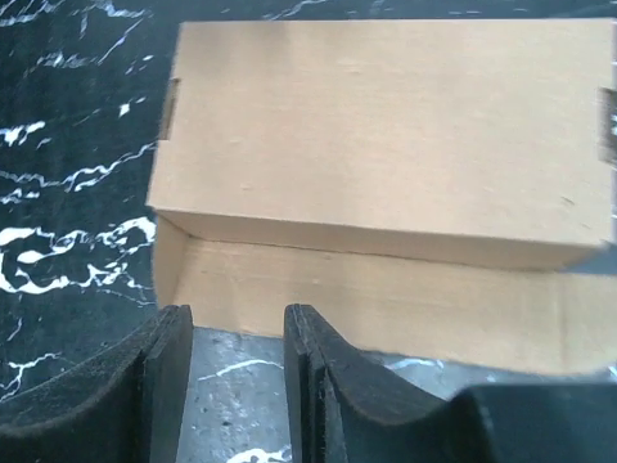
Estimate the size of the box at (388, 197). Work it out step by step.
True size ≈ 18.0 cm
Edges: (148, 199), (616, 196)
Size in the image = √((616 − 148)² + (199 − 196)²) = 468 px
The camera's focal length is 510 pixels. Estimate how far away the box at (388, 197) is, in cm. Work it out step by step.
Depth = focal length × true size ÷ size in the image = 510 × 18.0 ÷ 468 = 19.6 cm
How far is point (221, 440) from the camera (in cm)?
24.4
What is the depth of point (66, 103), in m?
0.30
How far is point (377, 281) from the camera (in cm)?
24.3
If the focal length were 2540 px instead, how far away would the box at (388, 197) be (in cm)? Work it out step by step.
Depth = focal length × true size ÷ size in the image = 2540 × 18.0 ÷ 468 = 97.7 cm
